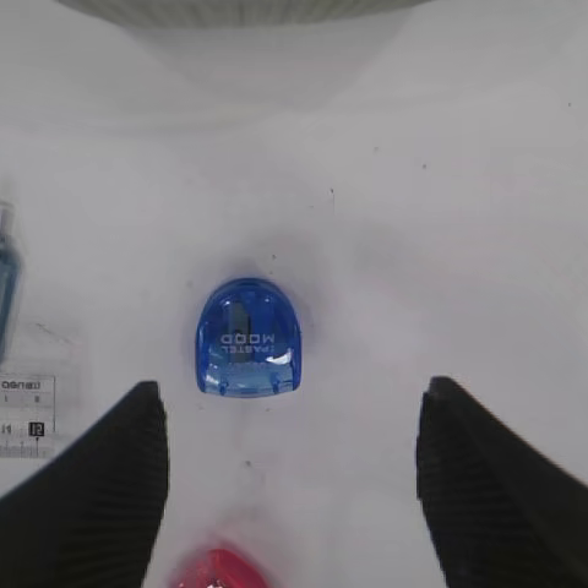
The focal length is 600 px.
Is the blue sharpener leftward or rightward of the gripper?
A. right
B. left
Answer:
B
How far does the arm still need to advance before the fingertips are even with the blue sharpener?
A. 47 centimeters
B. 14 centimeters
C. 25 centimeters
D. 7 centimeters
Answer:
D
